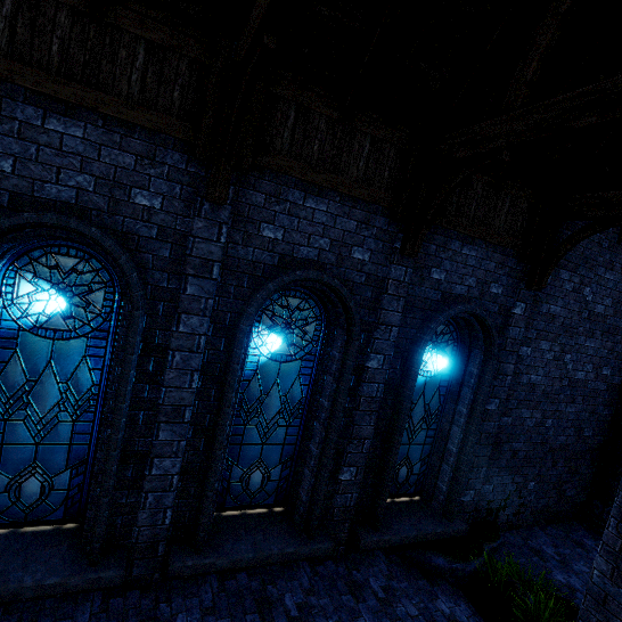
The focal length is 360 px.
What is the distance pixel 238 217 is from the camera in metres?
4.70

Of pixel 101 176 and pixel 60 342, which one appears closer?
pixel 101 176

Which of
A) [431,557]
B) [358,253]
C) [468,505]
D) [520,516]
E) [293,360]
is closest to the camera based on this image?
[358,253]

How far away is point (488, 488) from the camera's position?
7.74 m

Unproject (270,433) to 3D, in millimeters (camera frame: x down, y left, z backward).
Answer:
(1966, 652, -5922)

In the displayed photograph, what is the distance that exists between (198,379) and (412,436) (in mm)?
4434

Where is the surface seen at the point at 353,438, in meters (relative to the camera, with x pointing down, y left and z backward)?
(2.07, -0.70, -6.02)

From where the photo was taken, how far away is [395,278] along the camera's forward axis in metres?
5.76

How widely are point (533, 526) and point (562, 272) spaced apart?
19.6 feet

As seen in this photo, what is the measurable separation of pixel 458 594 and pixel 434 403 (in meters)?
3.08

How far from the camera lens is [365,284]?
5.64 metres

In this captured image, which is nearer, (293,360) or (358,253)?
(358,253)

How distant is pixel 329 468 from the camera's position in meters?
5.68

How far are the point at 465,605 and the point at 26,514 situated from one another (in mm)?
6639

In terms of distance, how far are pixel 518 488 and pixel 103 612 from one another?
8.02m

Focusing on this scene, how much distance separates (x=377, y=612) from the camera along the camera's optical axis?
553 centimetres

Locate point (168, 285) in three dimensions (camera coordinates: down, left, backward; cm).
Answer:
(-32, 178, -452)

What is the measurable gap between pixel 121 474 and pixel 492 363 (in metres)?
6.21

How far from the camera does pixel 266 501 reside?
6129mm

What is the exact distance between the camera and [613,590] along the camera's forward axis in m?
5.03

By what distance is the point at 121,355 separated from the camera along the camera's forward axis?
4416 mm

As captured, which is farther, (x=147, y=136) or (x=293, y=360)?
(x=293, y=360)

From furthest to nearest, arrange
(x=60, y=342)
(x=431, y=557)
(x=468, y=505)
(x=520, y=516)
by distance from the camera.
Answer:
(x=520, y=516) → (x=468, y=505) → (x=431, y=557) → (x=60, y=342)
